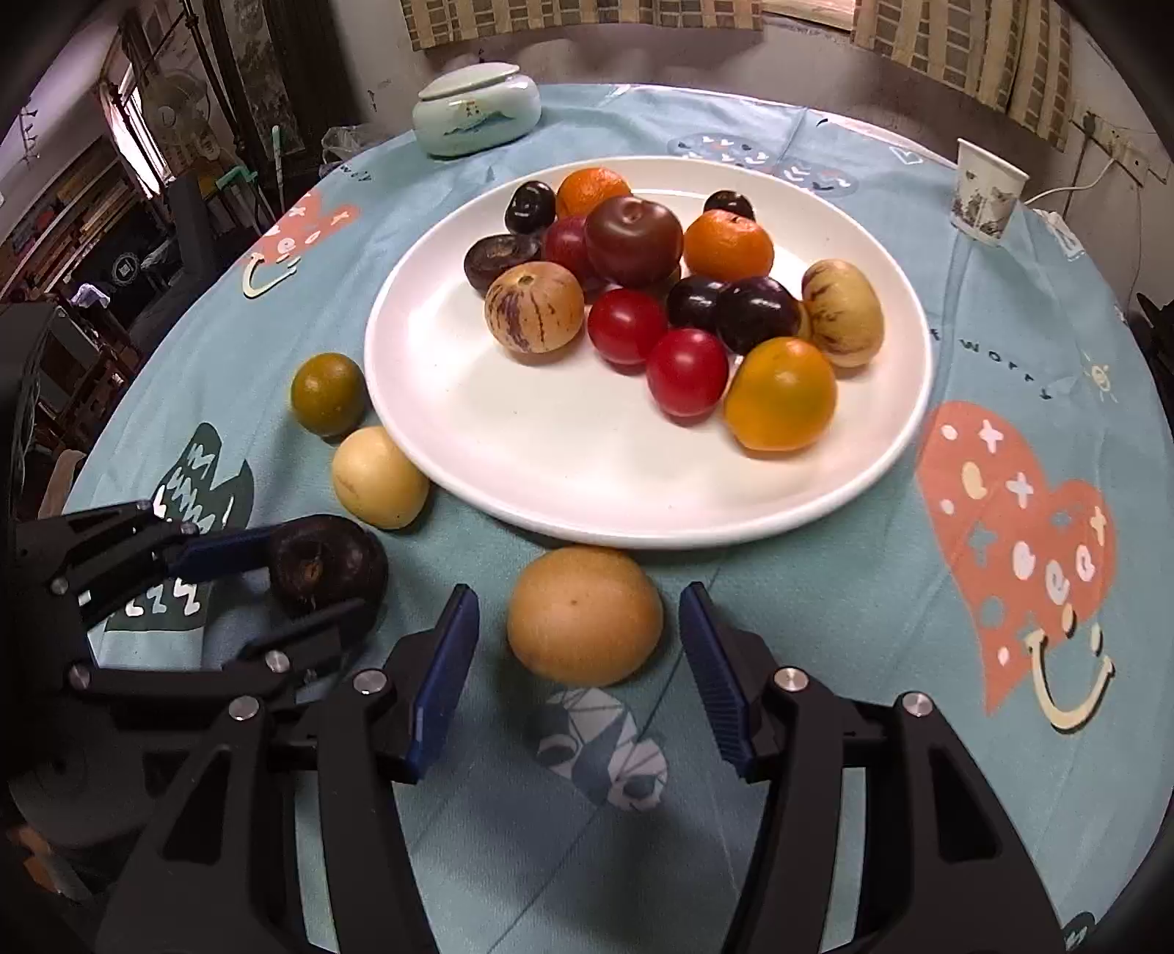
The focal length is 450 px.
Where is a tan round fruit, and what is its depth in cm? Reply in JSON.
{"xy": [585, 621], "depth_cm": 11.7}
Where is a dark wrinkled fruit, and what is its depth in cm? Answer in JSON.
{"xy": [491, 256], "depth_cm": 20.3}
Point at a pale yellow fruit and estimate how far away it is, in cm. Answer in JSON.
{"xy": [381, 485], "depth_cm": 14.4}
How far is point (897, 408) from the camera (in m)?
0.135
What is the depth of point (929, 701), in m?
0.062
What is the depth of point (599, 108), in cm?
39.2
